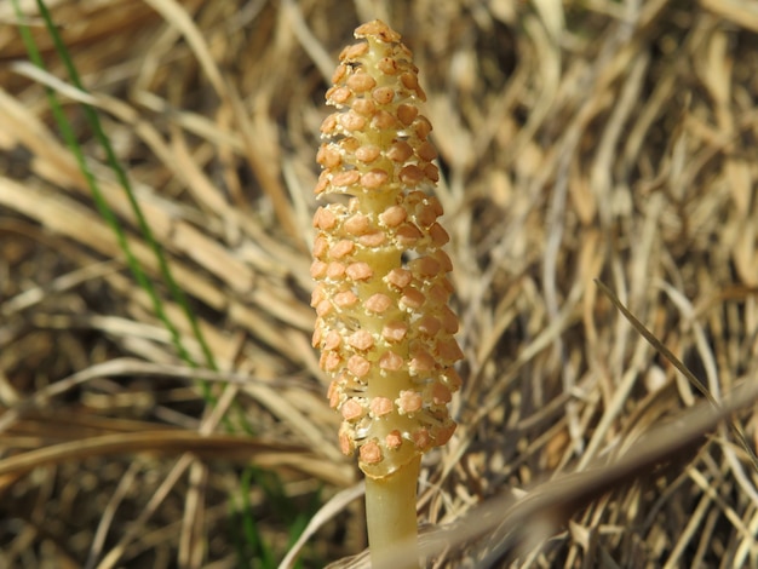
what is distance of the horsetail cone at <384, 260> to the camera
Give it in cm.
9.7cm.
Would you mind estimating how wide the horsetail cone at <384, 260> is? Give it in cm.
Something like 1.0cm.
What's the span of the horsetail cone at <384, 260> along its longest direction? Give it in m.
0.031m or so.
